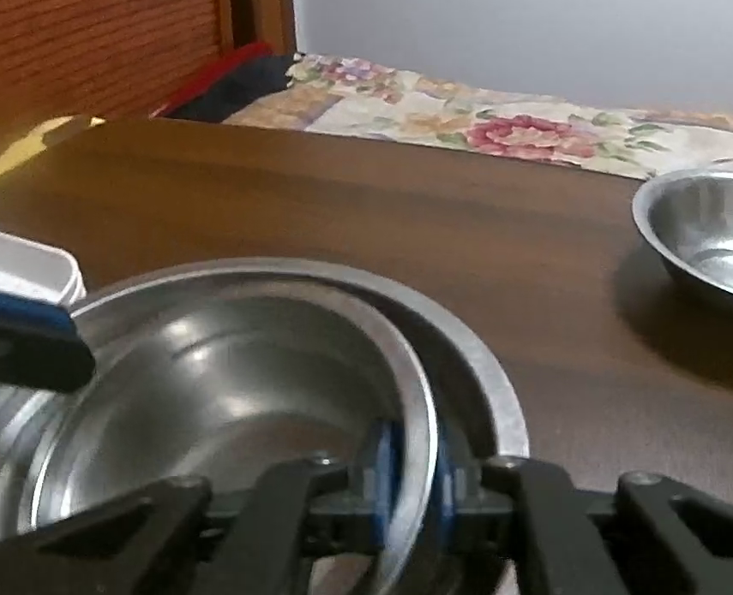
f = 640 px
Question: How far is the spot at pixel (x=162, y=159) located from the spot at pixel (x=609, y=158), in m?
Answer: Looks like 0.867 metres.

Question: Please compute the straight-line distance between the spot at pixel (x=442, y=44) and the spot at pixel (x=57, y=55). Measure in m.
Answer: Somewhere around 1.538 metres.

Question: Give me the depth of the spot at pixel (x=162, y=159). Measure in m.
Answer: Roughly 0.488 metres from the viewpoint.

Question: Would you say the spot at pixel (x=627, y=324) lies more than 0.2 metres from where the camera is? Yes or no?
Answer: yes

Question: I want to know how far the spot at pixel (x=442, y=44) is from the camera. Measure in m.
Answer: It's about 2.180 metres away.

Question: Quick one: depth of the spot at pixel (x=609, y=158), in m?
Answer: Its depth is about 1.085 metres.

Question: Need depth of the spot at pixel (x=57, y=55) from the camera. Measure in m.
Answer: That's 0.986 metres.

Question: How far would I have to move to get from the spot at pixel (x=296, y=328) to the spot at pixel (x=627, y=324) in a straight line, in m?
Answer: I'd say 0.168 metres.

